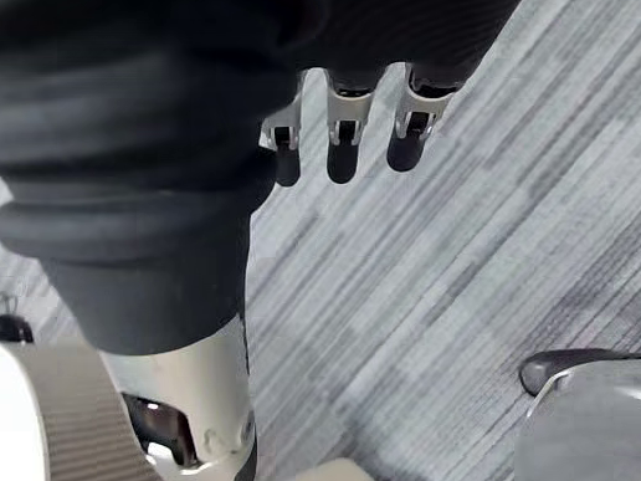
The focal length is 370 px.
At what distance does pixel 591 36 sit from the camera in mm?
616

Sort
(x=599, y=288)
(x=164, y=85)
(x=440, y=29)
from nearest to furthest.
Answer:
(x=164, y=85) → (x=440, y=29) → (x=599, y=288)

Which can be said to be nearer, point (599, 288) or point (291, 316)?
point (599, 288)

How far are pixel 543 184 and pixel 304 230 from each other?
1.299ft

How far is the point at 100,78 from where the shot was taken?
41 millimetres

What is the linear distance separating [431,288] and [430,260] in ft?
0.154

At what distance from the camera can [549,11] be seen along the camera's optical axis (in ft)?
2.149

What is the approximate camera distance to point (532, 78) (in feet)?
2.090

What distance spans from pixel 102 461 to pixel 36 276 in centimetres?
83.6

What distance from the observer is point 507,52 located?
0.665m

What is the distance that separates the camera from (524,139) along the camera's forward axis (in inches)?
24.27

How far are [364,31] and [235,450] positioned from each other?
0.091 m

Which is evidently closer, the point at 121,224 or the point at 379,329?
the point at 121,224

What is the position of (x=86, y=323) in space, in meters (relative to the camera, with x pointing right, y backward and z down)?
(-0.042, -0.064, 0.015)

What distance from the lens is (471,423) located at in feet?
1.788

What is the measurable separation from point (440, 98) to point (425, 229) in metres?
0.531

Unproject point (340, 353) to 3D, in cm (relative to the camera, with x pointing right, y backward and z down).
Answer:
(3.5, -64.8, 19.6)

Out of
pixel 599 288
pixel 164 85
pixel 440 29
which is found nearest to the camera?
pixel 164 85

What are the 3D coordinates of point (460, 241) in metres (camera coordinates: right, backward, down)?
(0.220, -0.618, 0.003)

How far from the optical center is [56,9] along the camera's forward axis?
3.5 centimetres

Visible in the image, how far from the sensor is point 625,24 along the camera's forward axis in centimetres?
60.1

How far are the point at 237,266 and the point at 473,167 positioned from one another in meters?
0.637

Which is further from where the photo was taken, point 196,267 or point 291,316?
point 291,316
